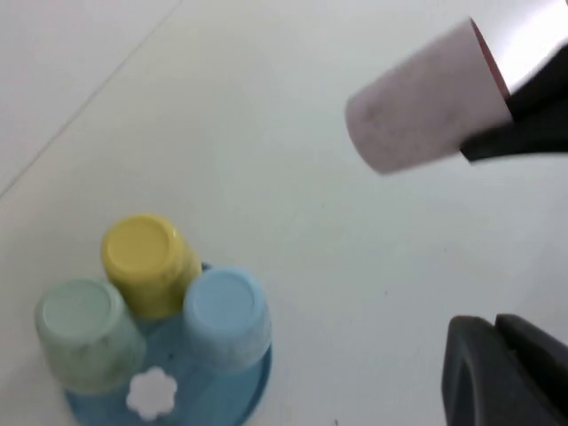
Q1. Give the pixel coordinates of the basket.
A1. No basket visible

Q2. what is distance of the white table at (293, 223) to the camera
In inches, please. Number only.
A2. 23.1

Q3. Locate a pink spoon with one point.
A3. Not in this picture

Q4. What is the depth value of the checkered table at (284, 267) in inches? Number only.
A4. Checkered table not visible

